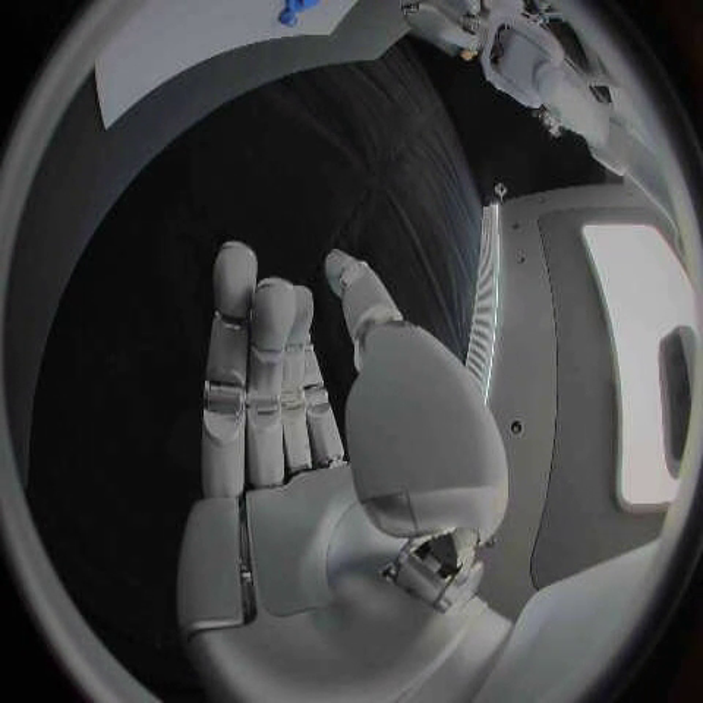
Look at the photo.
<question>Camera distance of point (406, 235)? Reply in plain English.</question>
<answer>Point (406, 235) sits 3.0 feet from the camera.</answer>
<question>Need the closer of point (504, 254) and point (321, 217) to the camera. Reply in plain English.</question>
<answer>Of point (504, 254) and point (321, 217), the lower depth value goes to point (321, 217).</answer>
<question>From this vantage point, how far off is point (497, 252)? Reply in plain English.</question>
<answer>The depth at point (497, 252) is 5.3 feet.</answer>
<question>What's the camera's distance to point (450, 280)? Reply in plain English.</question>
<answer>The depth at point (450, 280) is 4.0 feet.</answer>
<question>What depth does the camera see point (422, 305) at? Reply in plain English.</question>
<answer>The depth at point (422, 305) is 3.2 feet.</answer>
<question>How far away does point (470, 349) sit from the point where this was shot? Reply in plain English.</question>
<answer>From the lens, point (470, 349) is about 4.4 feet away.</answer>
